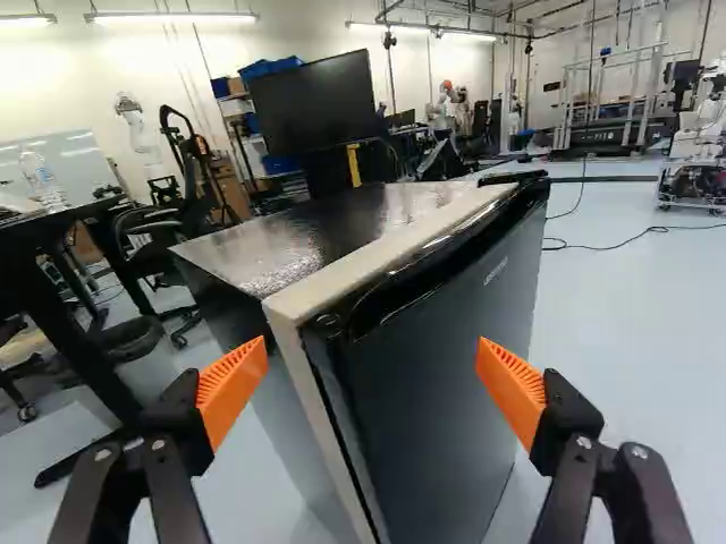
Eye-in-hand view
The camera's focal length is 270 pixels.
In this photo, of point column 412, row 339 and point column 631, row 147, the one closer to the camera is point column 412, row 339.
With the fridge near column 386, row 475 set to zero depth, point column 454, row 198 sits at 158 mm.
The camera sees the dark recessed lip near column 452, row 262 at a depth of 250 mm.
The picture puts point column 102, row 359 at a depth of 884 mm.
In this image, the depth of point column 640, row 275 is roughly 1513 mm.
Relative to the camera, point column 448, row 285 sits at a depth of 231 mm.
